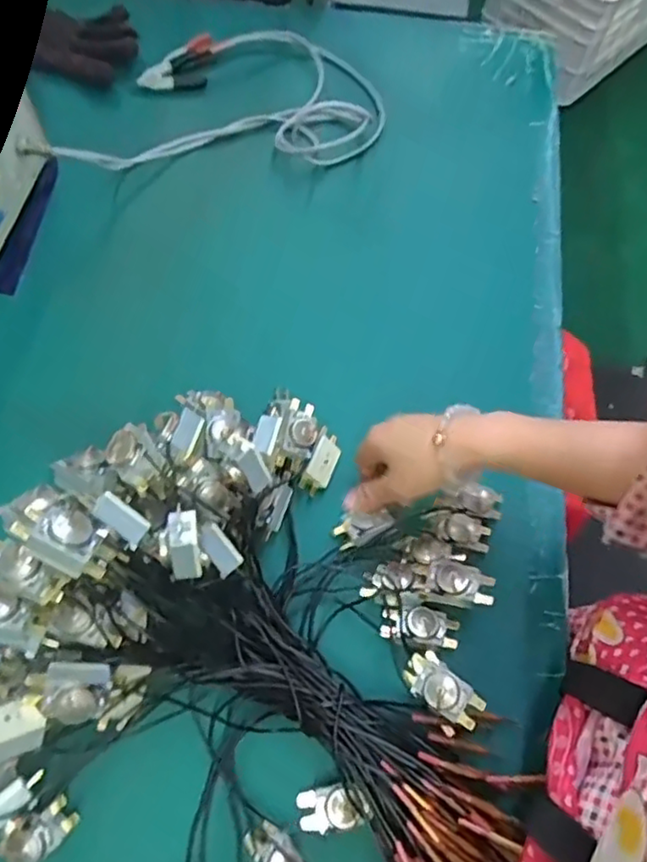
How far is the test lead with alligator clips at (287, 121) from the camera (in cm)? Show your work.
Edge pixels: (18, 143), (380, 135)
Physical size ≈ 39.8 cm
Size in the image = √((380 − 18)² + (143 − 135)²) = 362 px
Focal length ≈ 640 px
Distance from the camera = focal length × physical size ÷ size in the image = 640 × 39.8 ÷ 362 = 70.4 cm
